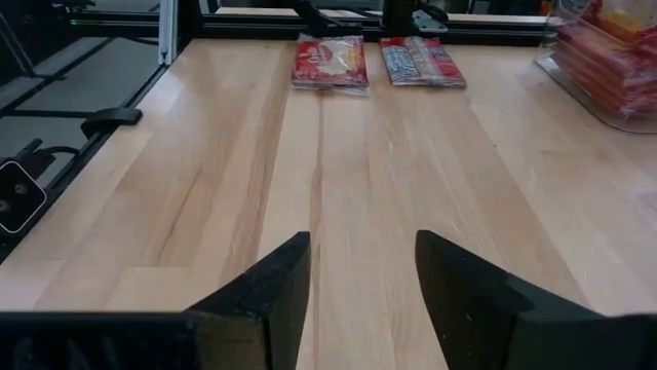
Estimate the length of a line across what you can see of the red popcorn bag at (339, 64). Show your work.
Actual span ≈ 9.8 cm
Opposite edges: (295, 63), (365, 65)
Span in pixels = √((365 − 295)² + (65 − 63)²) = 70 px
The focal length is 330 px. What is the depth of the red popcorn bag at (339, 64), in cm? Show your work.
Depth = focal length × actual span / span in pixels = 330 × 9.8 / 70 = 46.2 cm
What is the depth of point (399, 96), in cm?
43.5
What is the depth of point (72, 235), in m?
0.259
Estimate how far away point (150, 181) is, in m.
0.305
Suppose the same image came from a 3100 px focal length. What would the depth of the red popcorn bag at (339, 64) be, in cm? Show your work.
Depth = focal length × actual span / span in pixels = 3100 × 9.8 / 70 = 434.0 cm
